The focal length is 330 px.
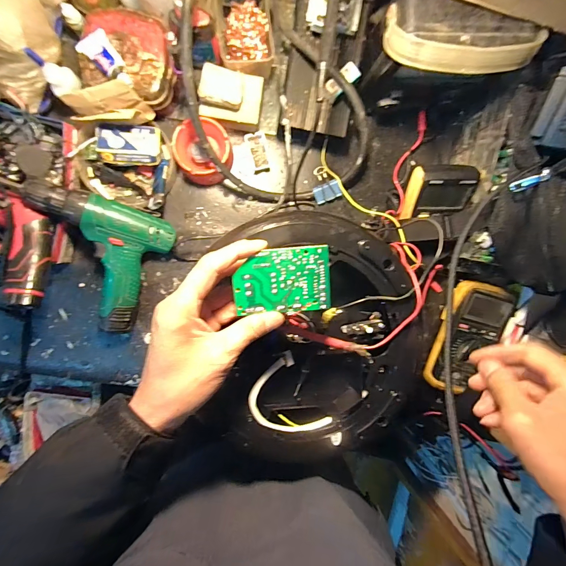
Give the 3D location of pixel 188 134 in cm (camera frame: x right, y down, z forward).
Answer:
(-13.8, -21.8, 48.0)

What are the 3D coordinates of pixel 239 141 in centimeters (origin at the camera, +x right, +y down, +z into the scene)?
(-6.9, -22.4, 51.8)

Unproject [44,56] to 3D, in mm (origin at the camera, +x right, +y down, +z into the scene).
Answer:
(-295, -281, 406)

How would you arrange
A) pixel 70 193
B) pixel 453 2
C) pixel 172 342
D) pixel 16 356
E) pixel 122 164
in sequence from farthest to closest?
pixel 16 356, pixel 122 164, pixel 70 193, pixel 453 2, pixel 172 342

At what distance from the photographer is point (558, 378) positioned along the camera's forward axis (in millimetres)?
251

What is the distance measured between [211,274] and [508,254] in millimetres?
408

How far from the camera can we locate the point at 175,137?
46.5 cm

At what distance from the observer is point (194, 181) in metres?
0.503

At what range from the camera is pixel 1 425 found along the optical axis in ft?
2.061

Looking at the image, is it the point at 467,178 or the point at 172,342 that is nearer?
the point at 172,342

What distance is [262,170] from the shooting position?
515mm

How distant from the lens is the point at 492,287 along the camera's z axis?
1.748 ft

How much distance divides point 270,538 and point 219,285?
0.771 feet

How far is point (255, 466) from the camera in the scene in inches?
16.78

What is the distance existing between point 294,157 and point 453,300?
347mm

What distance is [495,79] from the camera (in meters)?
0.473

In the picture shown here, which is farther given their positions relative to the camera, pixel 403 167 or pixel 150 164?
pixel 403 167

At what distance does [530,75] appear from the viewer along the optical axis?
0.451 meters

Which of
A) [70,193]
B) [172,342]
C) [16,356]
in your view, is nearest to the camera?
[172,342]

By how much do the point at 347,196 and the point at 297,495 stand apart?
15.65 inches

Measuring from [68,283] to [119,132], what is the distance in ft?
0.792

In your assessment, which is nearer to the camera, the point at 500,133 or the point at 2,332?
the point at 500,133

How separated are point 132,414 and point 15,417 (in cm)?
57.5
